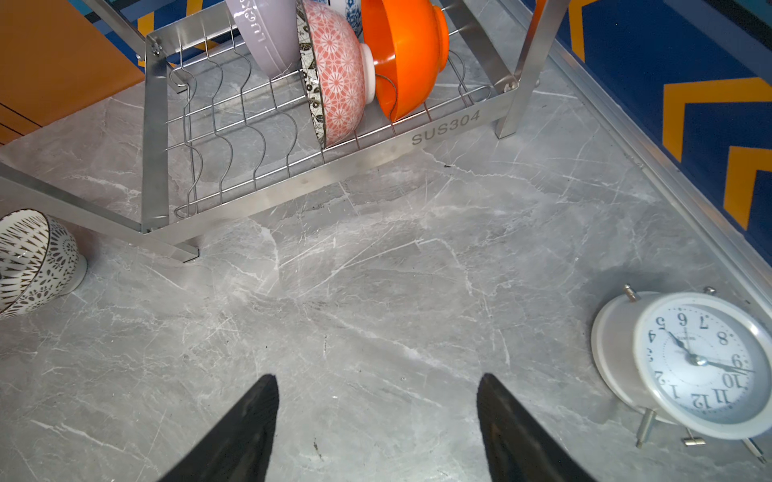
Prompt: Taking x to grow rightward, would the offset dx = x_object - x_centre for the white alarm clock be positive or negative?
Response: positive

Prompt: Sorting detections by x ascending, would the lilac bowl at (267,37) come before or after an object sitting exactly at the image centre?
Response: before

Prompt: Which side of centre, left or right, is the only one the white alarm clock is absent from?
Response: left

